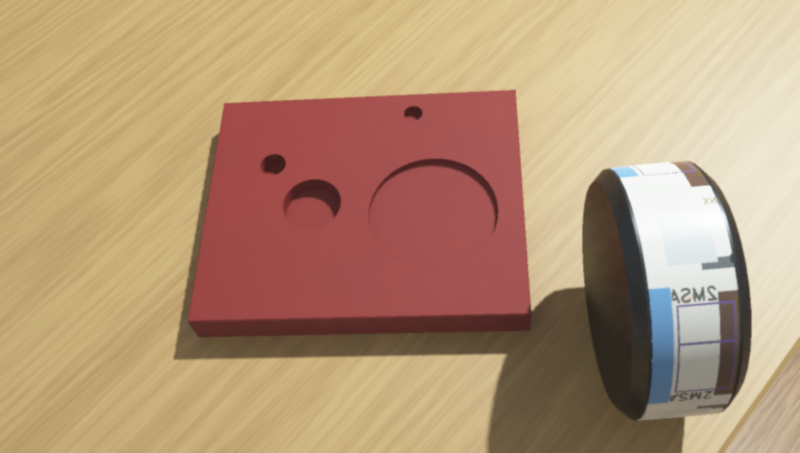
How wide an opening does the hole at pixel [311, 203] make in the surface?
2.5cm.
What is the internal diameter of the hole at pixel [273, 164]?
1.1cm.
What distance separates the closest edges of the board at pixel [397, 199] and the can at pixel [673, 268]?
2.1cm.
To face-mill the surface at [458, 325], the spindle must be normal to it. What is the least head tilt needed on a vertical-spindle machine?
90 deg.
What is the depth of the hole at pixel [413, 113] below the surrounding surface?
0.4cm.
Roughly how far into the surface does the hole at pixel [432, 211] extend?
0.3cm.
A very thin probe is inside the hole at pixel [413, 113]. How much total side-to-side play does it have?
0.9cm.
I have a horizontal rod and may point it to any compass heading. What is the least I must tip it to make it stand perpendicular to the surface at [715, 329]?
47 deg.
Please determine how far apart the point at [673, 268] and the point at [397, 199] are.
13.5cm.
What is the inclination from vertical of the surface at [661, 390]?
17 deg.
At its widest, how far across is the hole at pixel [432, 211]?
5.3cm.
